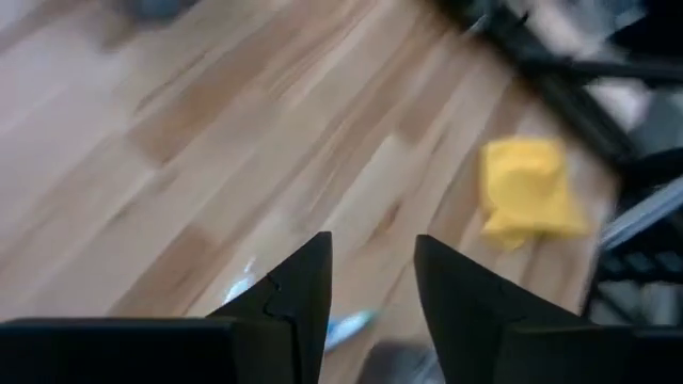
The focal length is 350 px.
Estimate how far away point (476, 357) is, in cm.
6.8
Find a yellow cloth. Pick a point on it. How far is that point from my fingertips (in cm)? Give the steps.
Where the fingertips would meet: pixel (375, 255), depth: about 11.0 cm
Yellow cloth: pixel (527, 201), depth: about 38.6 cm
Forward = object depth - fingertip depth = 38.6 - 11.0 = 27.6 cm
Right of the fingertips: about 19.7 cm
Down from the fingertips: about -1.2 cm
Straight-line distance = sqrt(forward^2 + right^2 + down^2) = sqrt(27.6^2 + 19.7^2 + (-1.2)^2) = 33.9 cm
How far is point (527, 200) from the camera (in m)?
0.386
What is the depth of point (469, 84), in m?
0.424
